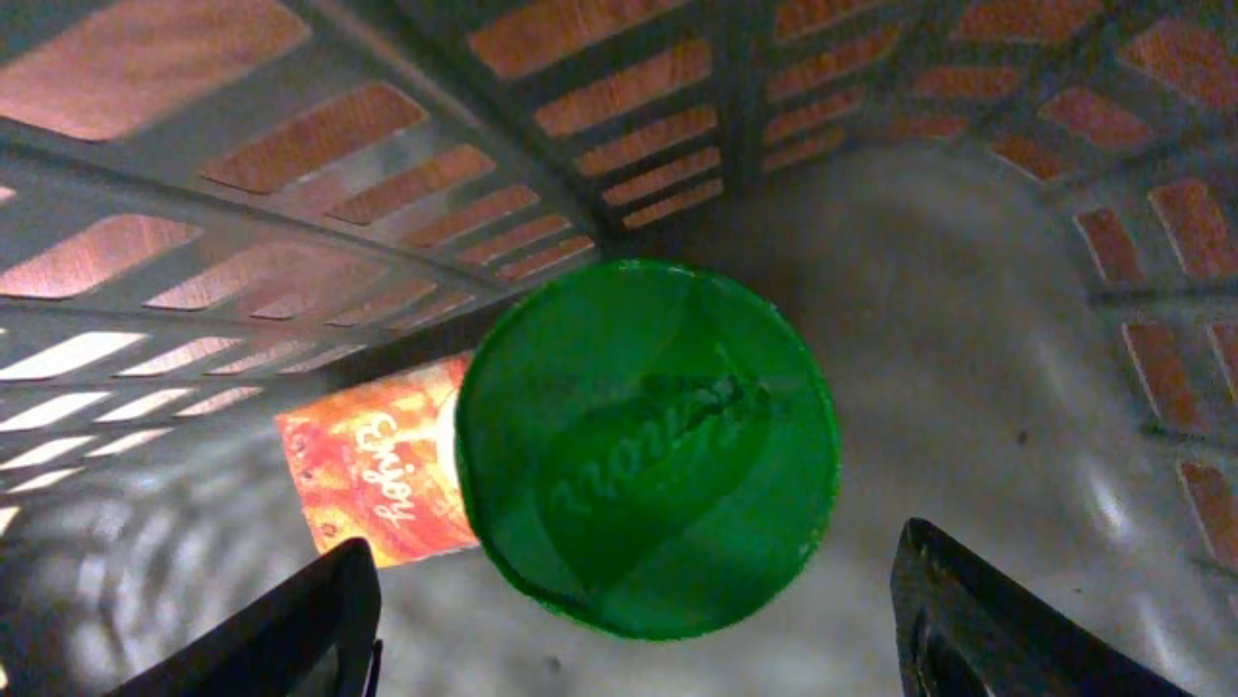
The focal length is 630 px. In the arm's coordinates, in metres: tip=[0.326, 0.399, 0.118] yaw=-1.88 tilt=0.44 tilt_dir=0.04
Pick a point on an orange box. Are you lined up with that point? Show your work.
Orange box: at (372, 436)
Spot straight below the gripper: (624, 547)
Error right in the picture ~ -0.078 m
Error up in the picture ~ 0.005 m
Picture right, in the arm's axes = (cos(yaw), sin(yaw)) = (cos(-1.88), sin(-1.88)) = (-0.304, -0.953)
Picture up, in the arm's axes = (-sin(yaw), cos(yaw)) = (0.953, -0.304)
Move = error right * picture right + error up * picture up = -0.078 * (-0.304, -0.953) + 0.005 * (0.953, -0.304) = (0.028, 0.073) m
Target = tip + move = (0.326, 0.399) + (0.028, 0.073) = (0.354, 0.472) m
Distance to move = sqrt(0.028**2 + 0.073**2) = 0.078 m
Lined up (within 0.02 m)? 0.078 >= 0.02, so no
